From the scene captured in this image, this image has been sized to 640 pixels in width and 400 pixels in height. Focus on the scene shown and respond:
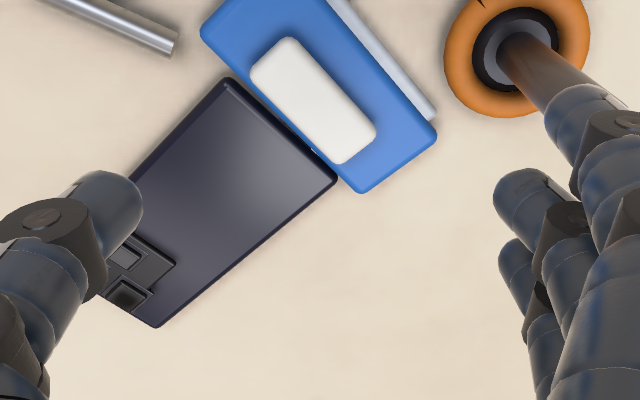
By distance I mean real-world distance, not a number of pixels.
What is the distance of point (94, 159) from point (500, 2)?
199mm

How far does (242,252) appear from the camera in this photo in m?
0.269

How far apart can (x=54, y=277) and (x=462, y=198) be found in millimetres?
205

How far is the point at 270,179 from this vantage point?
244mm

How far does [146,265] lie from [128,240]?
1.8cm

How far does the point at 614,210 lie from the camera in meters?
0.080

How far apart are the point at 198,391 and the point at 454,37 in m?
0.284

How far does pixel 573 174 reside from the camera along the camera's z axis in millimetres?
107

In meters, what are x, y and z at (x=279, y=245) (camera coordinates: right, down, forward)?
(-0.023, 0.025, 0.277)

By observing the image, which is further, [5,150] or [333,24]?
[5,150]

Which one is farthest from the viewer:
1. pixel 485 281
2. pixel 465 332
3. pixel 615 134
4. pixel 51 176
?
pixel 465 332

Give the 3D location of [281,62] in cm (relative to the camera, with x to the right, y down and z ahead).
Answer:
(-1.6, -5.6, 20.1)

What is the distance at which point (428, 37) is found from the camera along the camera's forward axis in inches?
8.45

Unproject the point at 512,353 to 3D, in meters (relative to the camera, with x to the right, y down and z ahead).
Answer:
(0.126, 0.101, 0.326)

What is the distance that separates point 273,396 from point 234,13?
262mm

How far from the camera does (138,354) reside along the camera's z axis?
32.7 cm

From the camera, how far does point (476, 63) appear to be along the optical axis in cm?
21.5

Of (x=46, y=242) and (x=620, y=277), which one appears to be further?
(x=46, y=242)

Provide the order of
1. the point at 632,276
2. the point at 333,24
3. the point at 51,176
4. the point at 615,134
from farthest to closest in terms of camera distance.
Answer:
1. the point at 51,176
2. the point at 333,24
3. the point at 615,134
4. the point at 632,276

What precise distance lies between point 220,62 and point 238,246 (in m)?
0.098

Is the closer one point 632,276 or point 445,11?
point 632,276

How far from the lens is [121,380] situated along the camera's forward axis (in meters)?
0.341

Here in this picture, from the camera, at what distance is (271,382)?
0.342 metres
